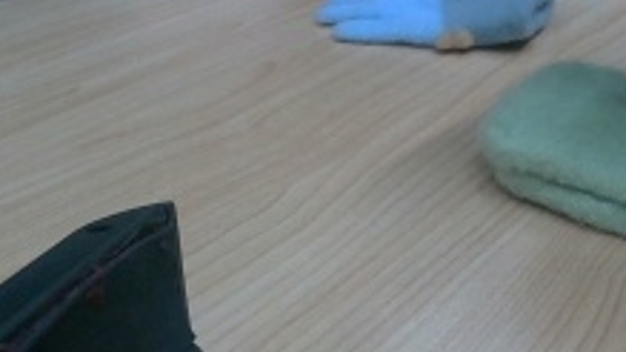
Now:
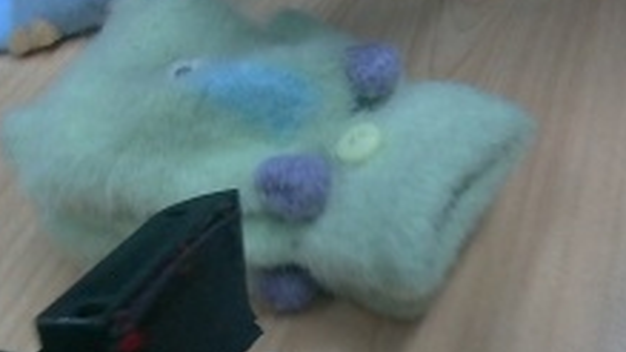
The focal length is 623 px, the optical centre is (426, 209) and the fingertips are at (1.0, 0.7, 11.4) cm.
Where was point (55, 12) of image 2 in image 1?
[477, 26]
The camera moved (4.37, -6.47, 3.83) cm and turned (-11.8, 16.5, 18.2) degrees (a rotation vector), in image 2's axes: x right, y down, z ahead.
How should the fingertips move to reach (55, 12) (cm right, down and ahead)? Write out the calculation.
Same point in image 1: (477, 26)
Lens distortion: small
With the camera's turn undone = (477, 26) rotated by (11.8, -16.5, -18.2) degrees = (204, -110)
Disparity in x = 204 − 55 = 149 px
Pixels from centre = 204 − 426 = -222 px
Depth = (focal length × move right − pixels from centre × move ahead) / disparity = (623 × 4.37 − (-222) × 3.83) / 149 = (2722.51 − (-850.26)) / 149 = 3572.77 / 149 = 24.0 cm
Right of the camera ≈ -14.4 cm
Down from the camera ≈ -7.7 cm
Offset = (right, down, depth) − fingertips = (-14.4, -7.7, 24.0) − (1.0, 0.7, 11.4) = (-15.4, -8.4, 12.6) cm
Would closing now pinch that exact spot? no
